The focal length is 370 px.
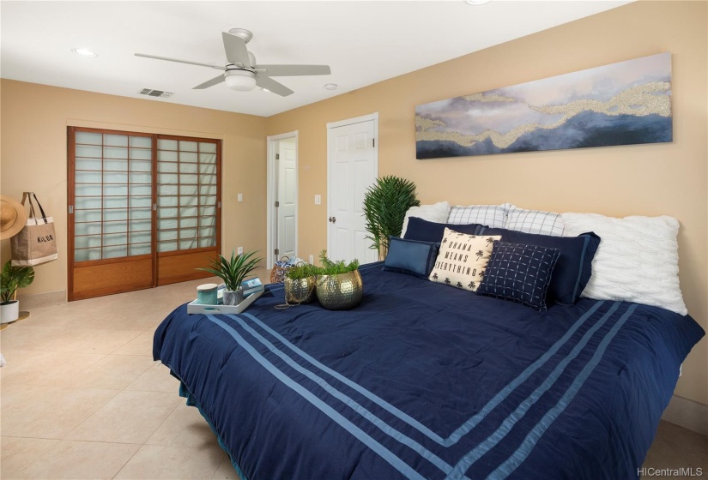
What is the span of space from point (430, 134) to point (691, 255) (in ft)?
6.86

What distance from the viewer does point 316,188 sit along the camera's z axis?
5039 millimetres

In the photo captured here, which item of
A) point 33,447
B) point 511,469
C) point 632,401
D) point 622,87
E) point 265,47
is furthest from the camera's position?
point 265,47

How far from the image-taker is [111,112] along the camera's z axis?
4637mm

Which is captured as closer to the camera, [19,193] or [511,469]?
[511,469]

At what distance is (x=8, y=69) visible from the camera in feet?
12.1

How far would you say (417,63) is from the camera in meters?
3.45

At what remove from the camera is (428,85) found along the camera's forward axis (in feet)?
11.5

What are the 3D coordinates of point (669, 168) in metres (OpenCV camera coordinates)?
(1.89, -0.43, 2.23)

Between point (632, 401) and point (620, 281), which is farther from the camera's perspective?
point (620, 281)

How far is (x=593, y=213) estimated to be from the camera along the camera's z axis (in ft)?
7.85

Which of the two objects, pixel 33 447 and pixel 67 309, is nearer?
pixel 33 447

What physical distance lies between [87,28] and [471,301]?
332cm

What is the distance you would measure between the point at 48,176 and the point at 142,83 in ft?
4.97

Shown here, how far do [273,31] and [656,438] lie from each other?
3.56 m

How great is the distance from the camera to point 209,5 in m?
2.42

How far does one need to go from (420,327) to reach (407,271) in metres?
1.06

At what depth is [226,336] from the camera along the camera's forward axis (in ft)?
5.22

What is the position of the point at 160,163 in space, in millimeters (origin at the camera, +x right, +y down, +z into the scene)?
(-2656, -1057, 5145)

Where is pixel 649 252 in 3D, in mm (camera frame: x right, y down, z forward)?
(1585, 67, 2008)

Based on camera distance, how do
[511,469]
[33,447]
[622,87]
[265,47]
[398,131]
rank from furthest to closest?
[398,131]
[265,47]
[622,87]
[33,447]
[511,469]

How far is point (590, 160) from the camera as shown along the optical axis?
2.54 m

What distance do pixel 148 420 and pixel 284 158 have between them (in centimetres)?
461
